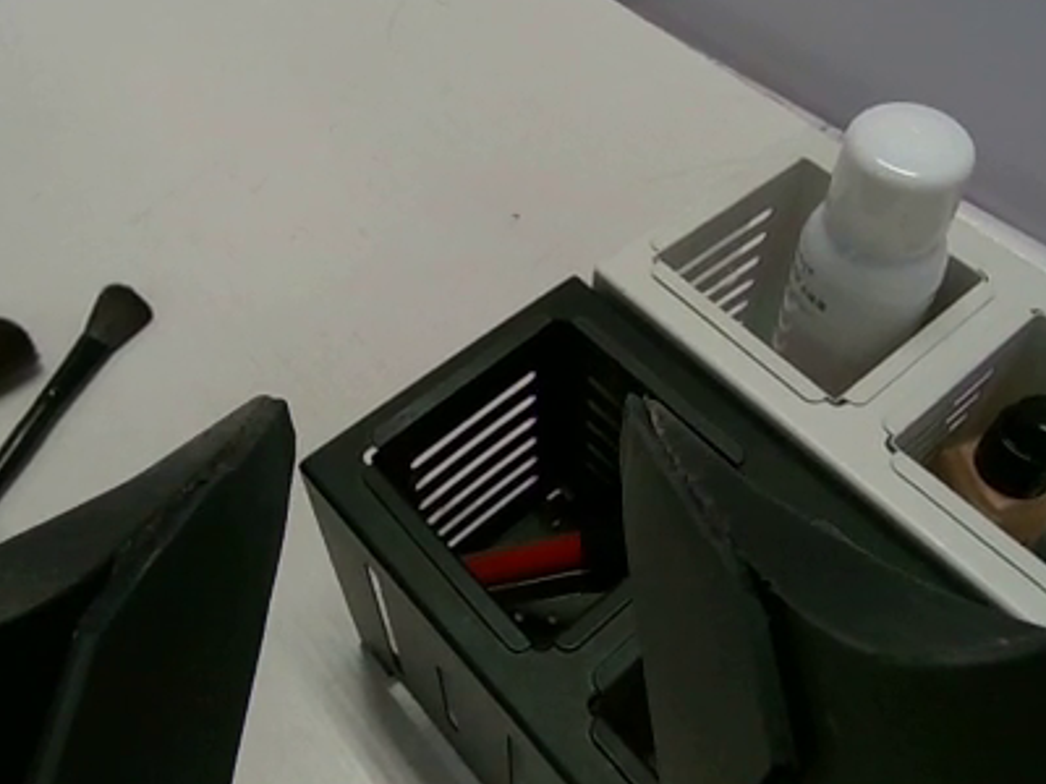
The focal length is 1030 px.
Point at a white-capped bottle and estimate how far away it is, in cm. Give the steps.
Position in the image: (872, 257)
Endpoints: (811, 219), (942, 277)
Span in the image = sqrt((942 - 811)**2 + (277 - 219)**2) = 143 px
True span ~ 4.2 cm
Depth = focal length * true span / span in the image = 1030 * 4.2 / 143 = 30.3 cm
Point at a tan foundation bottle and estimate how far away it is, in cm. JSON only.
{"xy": [1005, 471], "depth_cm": 30.6}
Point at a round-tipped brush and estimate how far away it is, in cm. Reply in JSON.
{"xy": [121, 309], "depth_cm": 48.4}
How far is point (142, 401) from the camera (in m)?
0.46
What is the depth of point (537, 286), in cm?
49.6
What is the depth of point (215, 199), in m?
0.54
